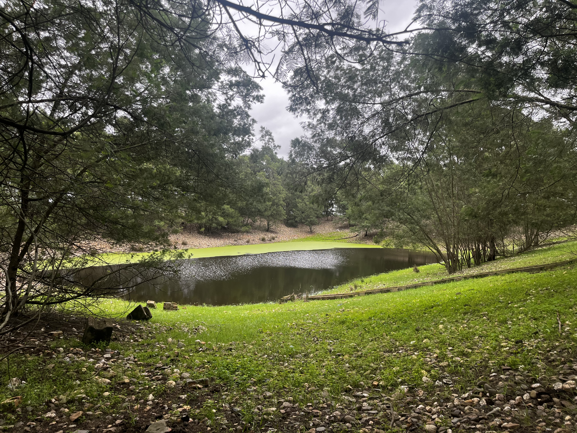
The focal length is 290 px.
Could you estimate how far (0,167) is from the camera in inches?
116

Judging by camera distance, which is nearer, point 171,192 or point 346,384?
point 346,384

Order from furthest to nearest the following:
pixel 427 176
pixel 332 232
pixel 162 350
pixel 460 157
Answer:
pixel 332 232 → pixel 427 176 → pixel 460 157 → pixel 162 350

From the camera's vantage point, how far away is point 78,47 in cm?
357

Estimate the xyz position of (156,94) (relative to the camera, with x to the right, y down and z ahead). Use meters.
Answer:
(-2.24, -2.06, 4.86)

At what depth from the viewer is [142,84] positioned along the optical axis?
4.75 metres

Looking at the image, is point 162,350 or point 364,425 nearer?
point 364,425

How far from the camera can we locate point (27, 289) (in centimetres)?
174

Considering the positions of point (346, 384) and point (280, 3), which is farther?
point (346, 384)

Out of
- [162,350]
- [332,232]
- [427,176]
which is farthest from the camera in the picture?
[332,232]

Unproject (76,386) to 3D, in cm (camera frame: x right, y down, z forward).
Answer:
(-231, 185, 312)

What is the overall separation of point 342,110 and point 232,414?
15.5 ft

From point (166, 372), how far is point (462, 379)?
11.8 ft

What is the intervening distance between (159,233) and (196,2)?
15.7 feet

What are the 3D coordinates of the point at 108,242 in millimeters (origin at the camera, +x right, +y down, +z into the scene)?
(-3172, 463, 5047)

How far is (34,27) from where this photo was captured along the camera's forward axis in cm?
242

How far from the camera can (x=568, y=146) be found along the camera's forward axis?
5027 mm

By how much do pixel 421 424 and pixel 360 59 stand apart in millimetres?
4014

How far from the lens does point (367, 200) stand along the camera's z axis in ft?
37.4

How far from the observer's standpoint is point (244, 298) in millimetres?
13609

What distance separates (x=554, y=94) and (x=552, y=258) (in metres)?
8.22

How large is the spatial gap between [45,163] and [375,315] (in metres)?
6.32

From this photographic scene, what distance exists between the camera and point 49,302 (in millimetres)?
3846
